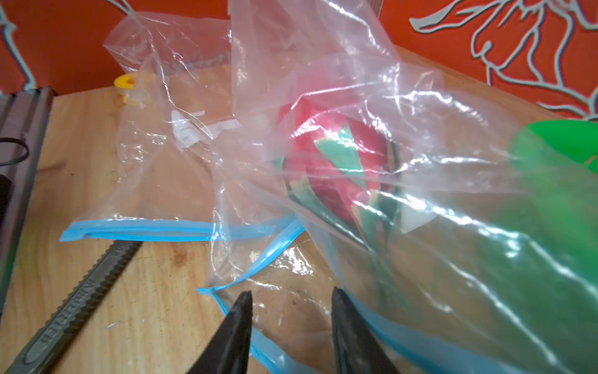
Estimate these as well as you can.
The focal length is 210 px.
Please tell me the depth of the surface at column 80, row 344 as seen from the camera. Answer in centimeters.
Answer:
Roughly 14.0 centimeters from the viewpoint.
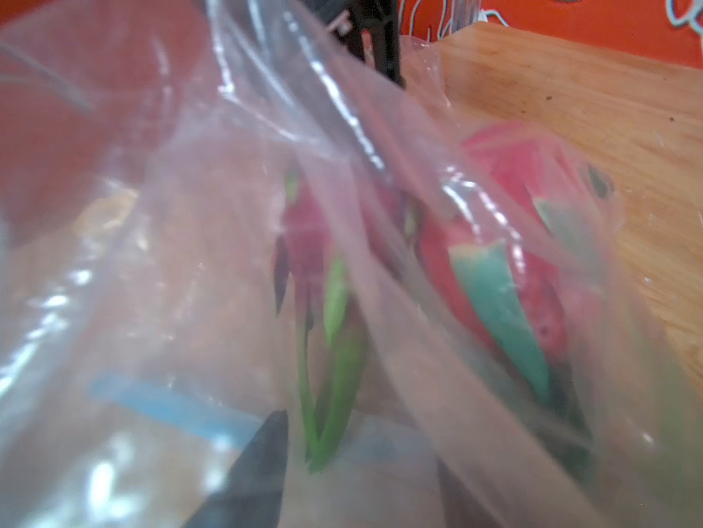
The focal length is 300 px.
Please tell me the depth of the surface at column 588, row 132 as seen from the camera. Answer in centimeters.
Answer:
Roughly 28.3 centimeters from the viewpoint.
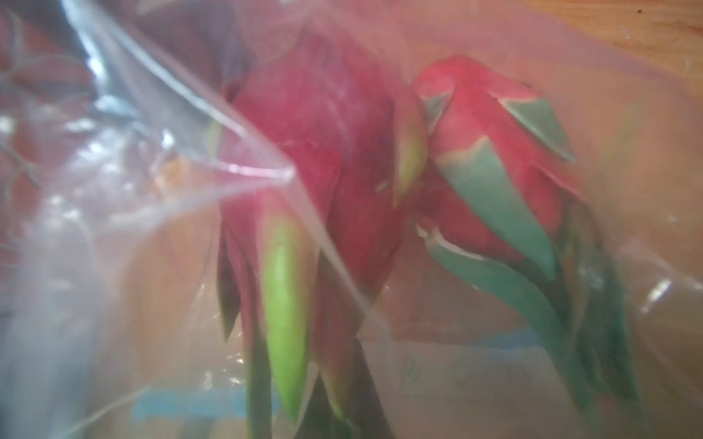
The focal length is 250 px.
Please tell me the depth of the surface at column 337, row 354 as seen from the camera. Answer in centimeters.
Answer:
Roughly 8.3 centimeters from the viewpoint.
